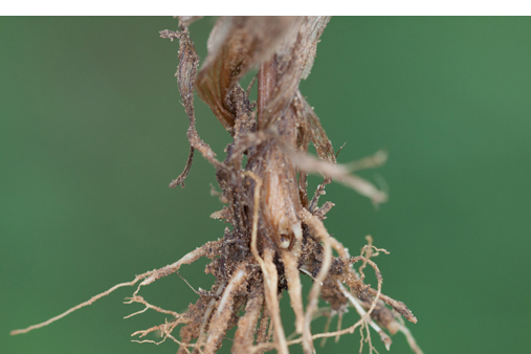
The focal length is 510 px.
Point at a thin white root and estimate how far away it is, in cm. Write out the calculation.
Pixel: (129, 284)
Edge pixels: (12, 334), (211, 248)
Size in pixels = sqrt((211 - 12)^2 + (334 - 248)^2) = 217 px
Real size: about 3.4 cm
Distance = focal length * real size / size in pixels = 510 * 3.4 / 217 = 8.0 cm
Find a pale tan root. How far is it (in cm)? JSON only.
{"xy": [307, 321], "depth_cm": 6.7}
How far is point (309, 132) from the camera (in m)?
0.072
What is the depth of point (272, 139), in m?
0.069
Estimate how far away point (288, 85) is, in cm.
6.6
